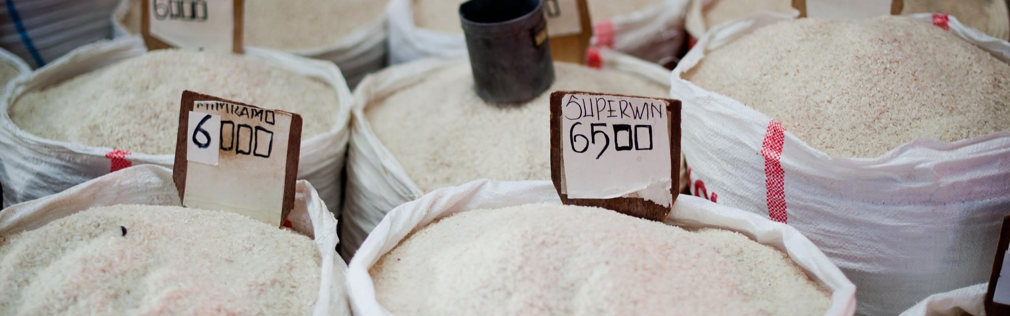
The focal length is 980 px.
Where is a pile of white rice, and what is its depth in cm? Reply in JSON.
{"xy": [156, 98], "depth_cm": 134.9}
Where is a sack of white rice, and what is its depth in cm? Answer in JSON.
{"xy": [455, 131], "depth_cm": 140.8}
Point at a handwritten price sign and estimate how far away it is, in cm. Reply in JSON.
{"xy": [615, 151], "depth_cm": 110.2}
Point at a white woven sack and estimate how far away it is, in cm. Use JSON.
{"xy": [386, 169], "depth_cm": 130.5}
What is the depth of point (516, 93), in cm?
142.1
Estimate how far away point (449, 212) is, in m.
1.156
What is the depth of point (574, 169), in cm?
110.8
